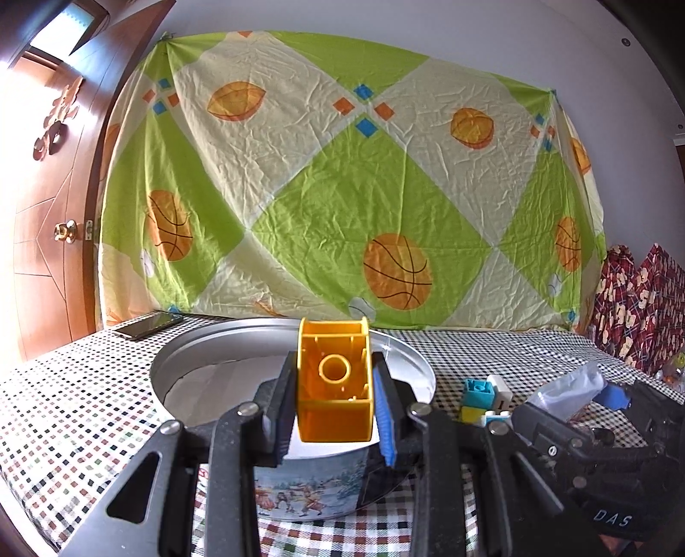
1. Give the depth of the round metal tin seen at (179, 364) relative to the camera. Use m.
I'd estimate 0.235 m.
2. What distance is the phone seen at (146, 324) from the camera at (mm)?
The depth is 416 mm.
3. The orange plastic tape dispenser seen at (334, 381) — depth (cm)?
The depth is 10.4 cm.
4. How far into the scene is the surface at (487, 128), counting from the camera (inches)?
Around 20.4 in.
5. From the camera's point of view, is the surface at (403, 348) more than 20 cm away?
yes
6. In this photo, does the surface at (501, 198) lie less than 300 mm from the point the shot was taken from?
no
